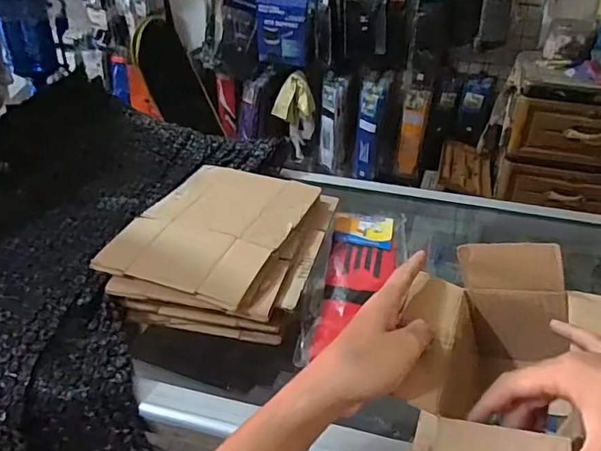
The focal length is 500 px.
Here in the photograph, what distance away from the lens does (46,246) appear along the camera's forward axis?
0.564 metres

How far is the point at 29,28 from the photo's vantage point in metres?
0.690

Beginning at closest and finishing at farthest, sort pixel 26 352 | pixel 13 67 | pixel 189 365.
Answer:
pixel 26 352 < pixel 189 365 < pixel 13 67

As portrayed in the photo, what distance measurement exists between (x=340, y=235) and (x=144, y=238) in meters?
0.222

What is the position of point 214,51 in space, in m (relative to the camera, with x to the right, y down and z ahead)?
(-0.319, -0.655, 1.916)

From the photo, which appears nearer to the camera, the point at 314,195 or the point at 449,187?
the point at 314,195

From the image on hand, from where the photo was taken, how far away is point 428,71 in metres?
1.838

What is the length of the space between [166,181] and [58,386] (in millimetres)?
301

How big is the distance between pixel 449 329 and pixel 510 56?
170.2 centimetres

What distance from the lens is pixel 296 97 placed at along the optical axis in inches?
77.36

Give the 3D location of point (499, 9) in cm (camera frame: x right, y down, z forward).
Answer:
(68.7, -74.4, 169.0)

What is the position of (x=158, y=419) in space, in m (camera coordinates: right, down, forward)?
(-0.121, 0.166, 0.441)

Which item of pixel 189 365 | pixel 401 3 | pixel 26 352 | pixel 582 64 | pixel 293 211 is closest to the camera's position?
pixel 26 352

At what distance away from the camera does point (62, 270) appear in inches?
20.95

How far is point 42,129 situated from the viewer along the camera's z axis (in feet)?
2.182

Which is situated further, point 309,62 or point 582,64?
point 309,62

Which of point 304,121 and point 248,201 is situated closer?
point 248,201

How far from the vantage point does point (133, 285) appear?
1.593ft

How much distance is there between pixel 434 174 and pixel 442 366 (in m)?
1.551

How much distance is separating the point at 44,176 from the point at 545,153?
1.386m

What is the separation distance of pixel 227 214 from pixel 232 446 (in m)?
0.284

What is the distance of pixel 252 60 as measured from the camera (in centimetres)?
187.9

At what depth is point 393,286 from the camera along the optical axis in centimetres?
35.8
